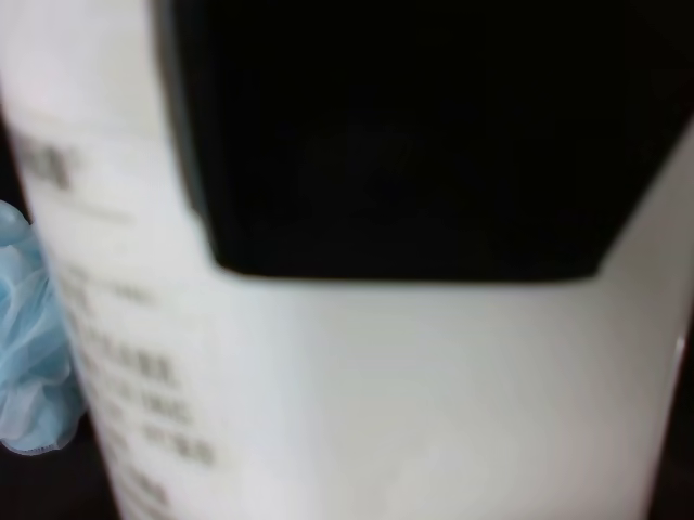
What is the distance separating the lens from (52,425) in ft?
1.134

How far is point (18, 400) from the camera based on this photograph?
0.330 metres

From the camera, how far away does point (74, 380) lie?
359 mm

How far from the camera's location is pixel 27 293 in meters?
0.329

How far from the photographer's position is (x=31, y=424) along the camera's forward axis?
33.8cm

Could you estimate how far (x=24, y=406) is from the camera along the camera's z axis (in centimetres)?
33.2

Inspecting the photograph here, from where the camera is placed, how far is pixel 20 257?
334mm

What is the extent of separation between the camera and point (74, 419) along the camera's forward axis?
0.362m

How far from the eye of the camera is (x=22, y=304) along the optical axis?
32.7 cm
